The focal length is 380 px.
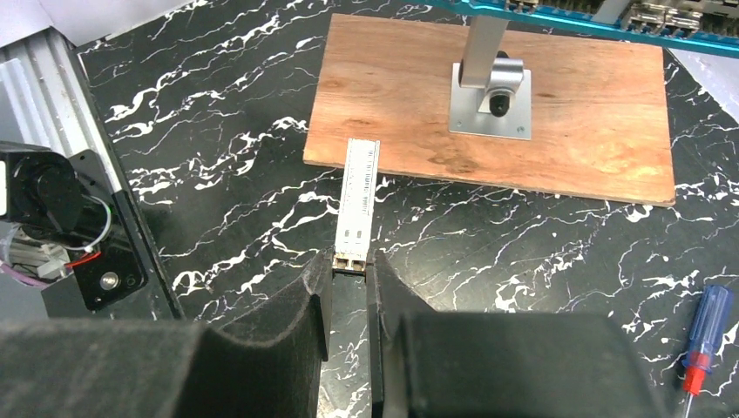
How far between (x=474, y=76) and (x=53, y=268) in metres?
0.532

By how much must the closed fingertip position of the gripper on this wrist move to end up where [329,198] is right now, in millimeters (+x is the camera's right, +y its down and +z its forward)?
(-40, -34, 305)

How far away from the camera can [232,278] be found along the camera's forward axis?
431 millimetres

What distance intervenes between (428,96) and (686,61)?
1.153ft

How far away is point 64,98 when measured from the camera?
1.664 ft

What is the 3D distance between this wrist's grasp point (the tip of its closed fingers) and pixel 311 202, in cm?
31.2

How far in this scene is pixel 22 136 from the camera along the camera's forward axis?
19.38 inches

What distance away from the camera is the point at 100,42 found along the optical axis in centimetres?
54.4

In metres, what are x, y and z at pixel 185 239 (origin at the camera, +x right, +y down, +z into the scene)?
(-0.219, 0.032, 0.445)

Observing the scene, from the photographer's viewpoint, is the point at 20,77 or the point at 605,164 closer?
the point at 605,164

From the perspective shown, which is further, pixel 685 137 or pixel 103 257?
pixel 685 137

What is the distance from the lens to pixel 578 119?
0.463m

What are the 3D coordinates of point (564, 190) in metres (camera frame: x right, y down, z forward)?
(0.226, -0.026, 0.438)

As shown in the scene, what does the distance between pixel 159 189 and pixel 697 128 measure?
677 mm

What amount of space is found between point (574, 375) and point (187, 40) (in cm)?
62.0

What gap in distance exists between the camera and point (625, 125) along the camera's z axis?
0.459 m

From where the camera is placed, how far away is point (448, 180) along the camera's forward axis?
45.4 centimetres

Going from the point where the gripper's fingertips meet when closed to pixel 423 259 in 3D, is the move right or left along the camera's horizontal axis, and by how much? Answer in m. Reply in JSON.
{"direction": "right", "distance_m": 0.069}

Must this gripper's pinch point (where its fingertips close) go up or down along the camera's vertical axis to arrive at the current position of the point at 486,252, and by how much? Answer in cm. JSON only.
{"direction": "down", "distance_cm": 2.8}

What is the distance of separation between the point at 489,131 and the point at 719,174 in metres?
0.283

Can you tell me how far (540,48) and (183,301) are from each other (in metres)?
0.543

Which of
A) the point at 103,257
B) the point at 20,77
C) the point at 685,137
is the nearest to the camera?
the point at 103,257

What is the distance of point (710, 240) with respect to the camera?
0.430 metres

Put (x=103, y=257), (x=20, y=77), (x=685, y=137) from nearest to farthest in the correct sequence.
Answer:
(x=103, y=257), (x=685, y=137), (x=20, y=77)

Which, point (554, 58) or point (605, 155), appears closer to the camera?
point (605, 155)

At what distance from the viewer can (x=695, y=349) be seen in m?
0.385

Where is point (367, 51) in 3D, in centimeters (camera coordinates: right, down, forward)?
(-0.4, -21.3, 49.7)
